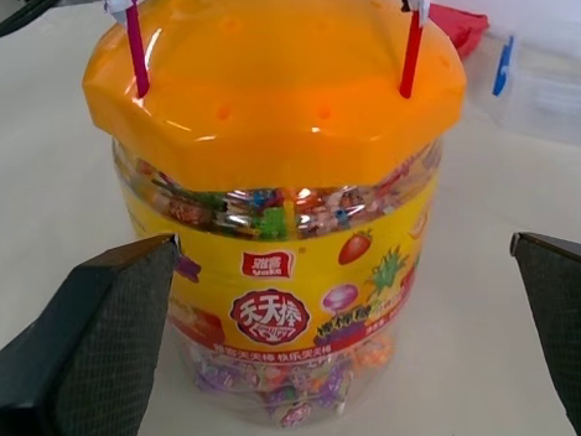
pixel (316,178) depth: 5.4 inches
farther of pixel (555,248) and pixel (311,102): pixel (311,102)
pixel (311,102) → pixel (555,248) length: 2.9 inches
